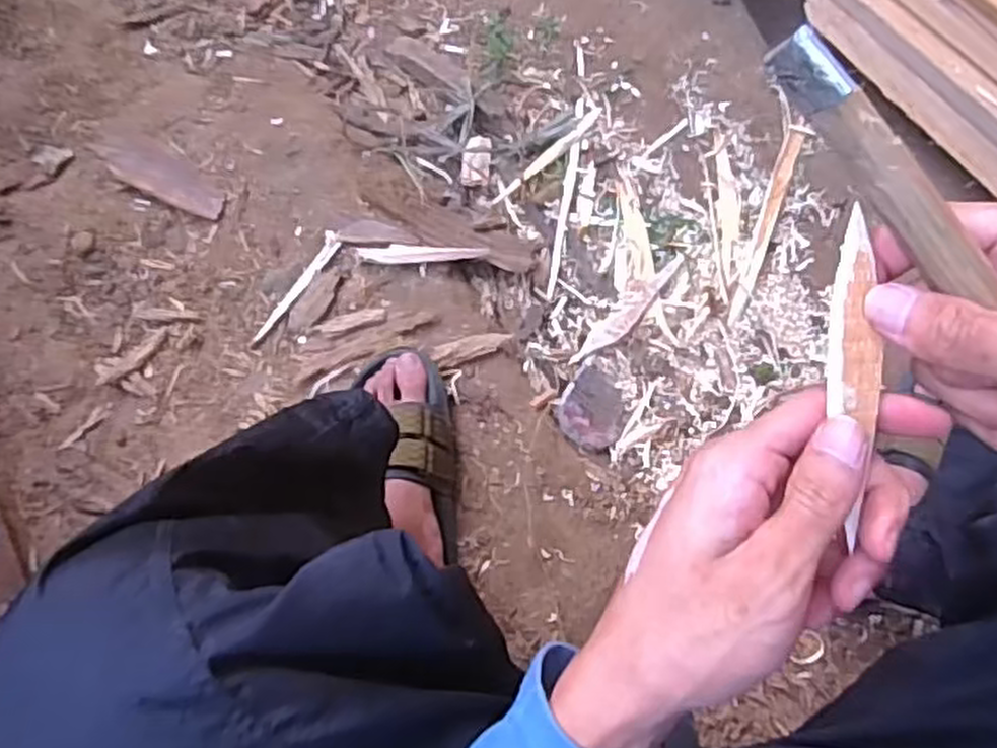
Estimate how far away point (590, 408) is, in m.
0.804
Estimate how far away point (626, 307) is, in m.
0.829
